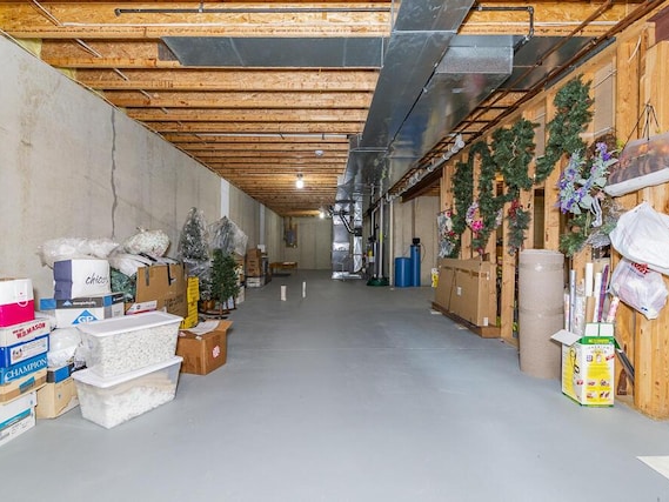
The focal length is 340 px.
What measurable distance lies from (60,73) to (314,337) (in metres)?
3.52

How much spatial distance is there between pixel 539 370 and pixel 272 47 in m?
3.35

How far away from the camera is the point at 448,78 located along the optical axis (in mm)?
2713

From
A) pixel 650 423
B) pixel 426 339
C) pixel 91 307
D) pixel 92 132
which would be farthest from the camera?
pixel 426 339

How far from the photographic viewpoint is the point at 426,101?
309 cm

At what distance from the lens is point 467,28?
240cm

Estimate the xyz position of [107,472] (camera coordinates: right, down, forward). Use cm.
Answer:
(-111, 108, 167)

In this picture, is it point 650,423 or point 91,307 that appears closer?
point 650,423

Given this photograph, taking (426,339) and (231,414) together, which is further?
(426,339)

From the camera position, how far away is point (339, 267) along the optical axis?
1208cm

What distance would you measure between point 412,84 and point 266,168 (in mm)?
4480

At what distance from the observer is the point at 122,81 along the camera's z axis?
10.6 feet

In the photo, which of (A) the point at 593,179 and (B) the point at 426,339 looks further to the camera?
(B) the point at 426,339

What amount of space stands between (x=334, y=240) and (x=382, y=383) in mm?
9550

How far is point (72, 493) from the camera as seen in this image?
1.53 metres

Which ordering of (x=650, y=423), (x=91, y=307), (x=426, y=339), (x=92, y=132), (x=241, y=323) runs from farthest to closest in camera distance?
(x=241, y=323) → (x=426, y=339) → (x=92, y=132) → (x=91, y=307) → (x=650, y=423)

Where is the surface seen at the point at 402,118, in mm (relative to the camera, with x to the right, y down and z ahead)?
(689, -1338, 3430)

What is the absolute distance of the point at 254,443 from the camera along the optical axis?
6.25 feet

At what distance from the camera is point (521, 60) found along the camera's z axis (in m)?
2.71

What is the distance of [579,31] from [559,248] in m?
1.68

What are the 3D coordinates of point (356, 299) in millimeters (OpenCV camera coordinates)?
(470, 1011, 7133)

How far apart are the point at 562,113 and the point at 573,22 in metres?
0.74

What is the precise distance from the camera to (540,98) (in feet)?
10.8
